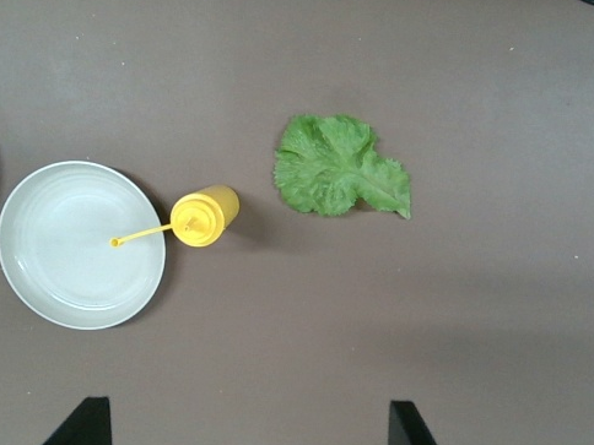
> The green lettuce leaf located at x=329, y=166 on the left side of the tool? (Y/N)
N
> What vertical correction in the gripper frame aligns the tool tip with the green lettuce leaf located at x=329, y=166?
9.7 centimeters up
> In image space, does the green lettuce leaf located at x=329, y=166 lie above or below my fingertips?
above
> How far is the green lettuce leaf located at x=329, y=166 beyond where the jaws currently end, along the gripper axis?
38.1 centimeters
